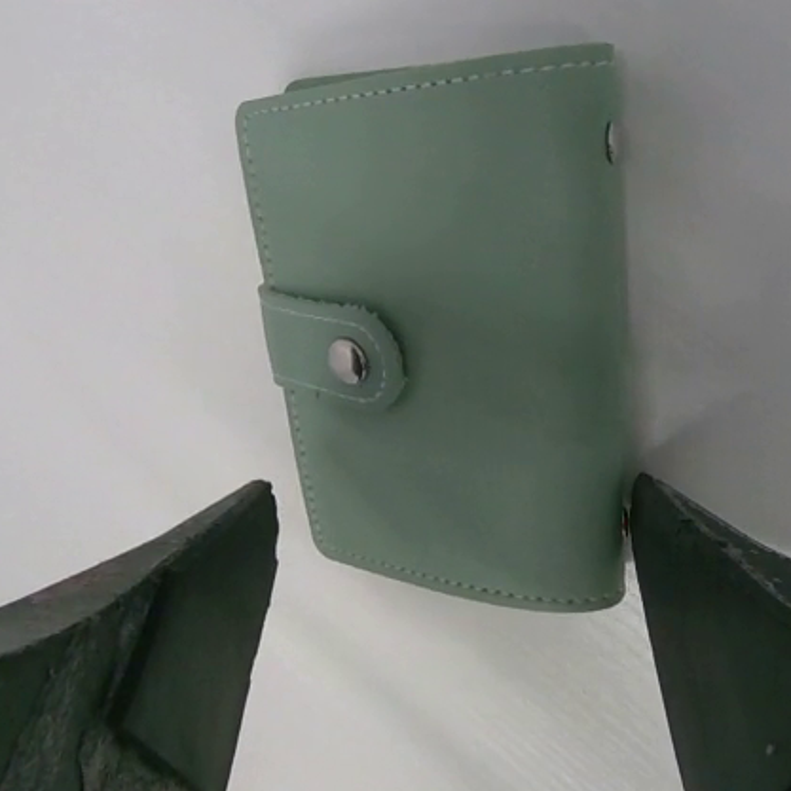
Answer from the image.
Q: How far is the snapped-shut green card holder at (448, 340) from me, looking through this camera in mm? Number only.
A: 141
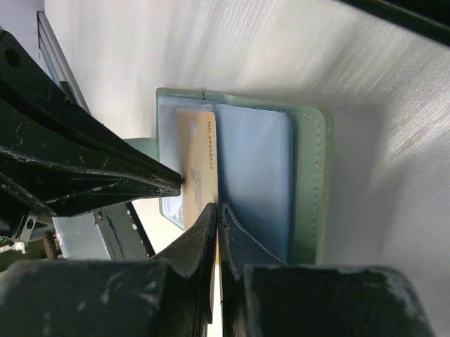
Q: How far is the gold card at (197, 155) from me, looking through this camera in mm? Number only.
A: 160
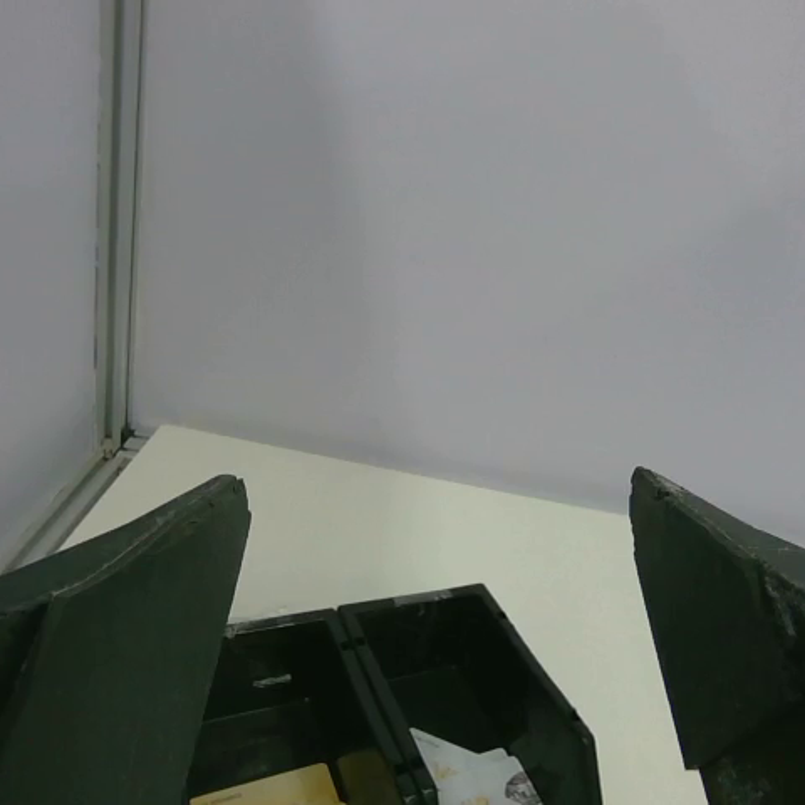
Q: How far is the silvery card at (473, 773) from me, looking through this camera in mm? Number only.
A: 432
